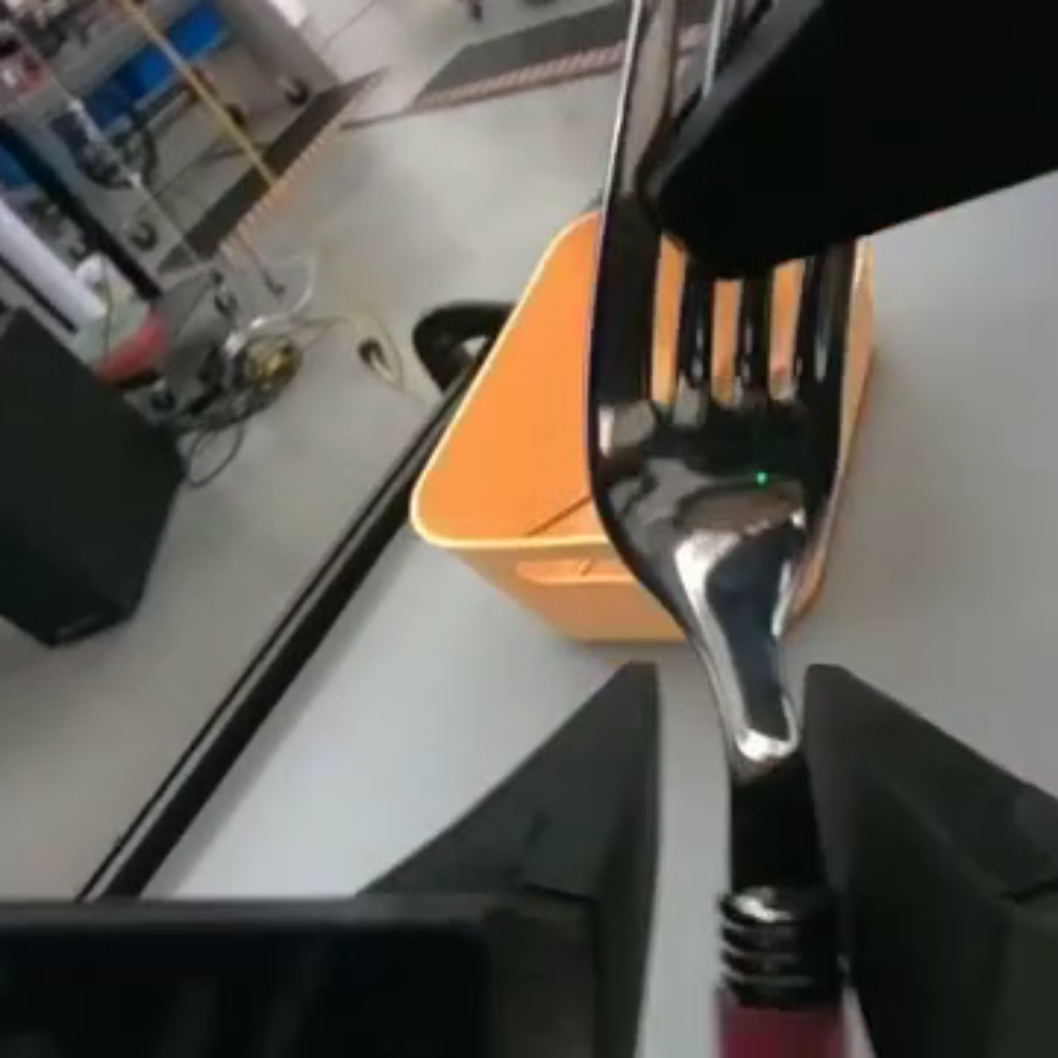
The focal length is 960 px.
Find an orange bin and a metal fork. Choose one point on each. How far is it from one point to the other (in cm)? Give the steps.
Orange bin: pixel (504, 512), depth ≈ 37.8 cm
Metal fork: pixel (712, 465), depth ≈ 9.2 cm
Offset in the image plane ≈ 6.3 cm
Depth offset = 37.8 − 9.2 = 28.6 cm
Straight-line distance = √(offset in the image plane² + depth offset²) = √(6.3² + 28.6²) = 29.3 cm
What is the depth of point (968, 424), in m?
0.362
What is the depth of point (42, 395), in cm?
218.9
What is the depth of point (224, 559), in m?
2.202
